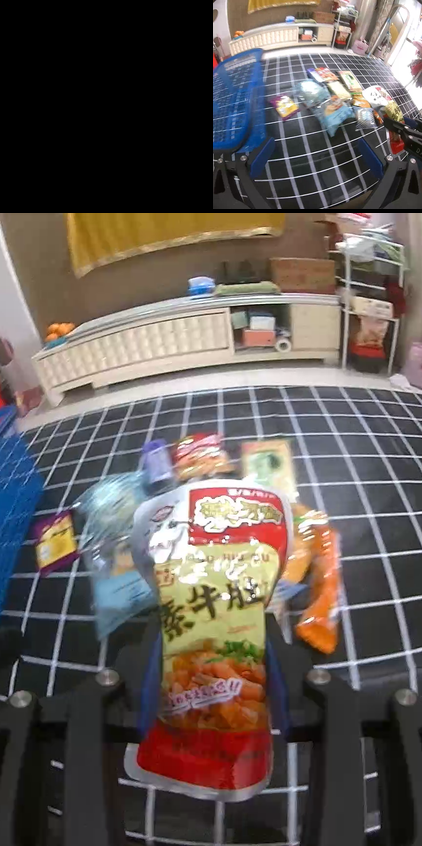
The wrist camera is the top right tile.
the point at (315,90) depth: 25 centimetres
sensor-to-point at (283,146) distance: 20 centimetres
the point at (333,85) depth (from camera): 31 centimetres
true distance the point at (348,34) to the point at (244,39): 167 centimetres
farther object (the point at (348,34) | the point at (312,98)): the point at (348,34)
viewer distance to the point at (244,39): 89 centimetres
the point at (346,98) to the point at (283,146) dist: 21 centimetres
